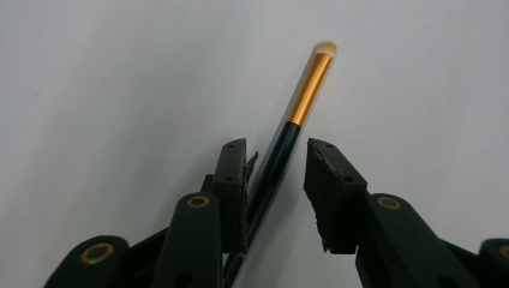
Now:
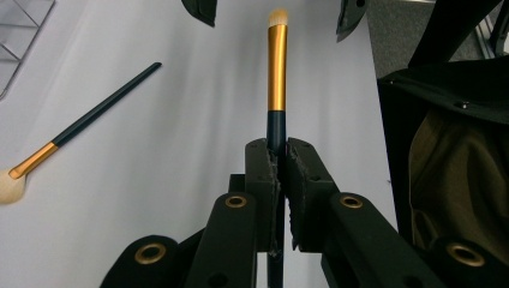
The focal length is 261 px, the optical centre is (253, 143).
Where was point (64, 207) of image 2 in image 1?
[276, 19]
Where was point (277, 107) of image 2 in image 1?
moved
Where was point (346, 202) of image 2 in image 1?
on the gripper
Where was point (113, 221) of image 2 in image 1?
[346, 63]
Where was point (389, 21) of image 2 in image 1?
out of view
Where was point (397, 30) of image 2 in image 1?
out of view
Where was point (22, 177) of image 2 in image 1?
out of view
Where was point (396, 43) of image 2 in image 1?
out of view
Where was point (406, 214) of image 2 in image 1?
out of view
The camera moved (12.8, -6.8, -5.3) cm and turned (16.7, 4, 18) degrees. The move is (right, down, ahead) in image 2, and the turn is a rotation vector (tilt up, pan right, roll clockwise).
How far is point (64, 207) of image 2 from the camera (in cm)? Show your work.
Same point in image 1: (276, 19)
Lens distortion: small
Corrected for the turn = (276, 19) rotated by (-16.7, -4, -18) degrees = (232, 104)
Shift in x = 232 − 64 = 168 px
Pixels from centre = 232 − 253 = -21 px
Depth = (focal length × move right − pixels from centre × move ahead) / shift = (261 × 12.8 − (-21) × (-5.3)) / 168 = (3340.8 − 111.3) / 168 = 3229.5 / 168 = 19.2 cm
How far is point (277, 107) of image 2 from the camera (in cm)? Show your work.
Same point in image 1: it moved, so can't triangulate
Depth ≈ 9.0 cm
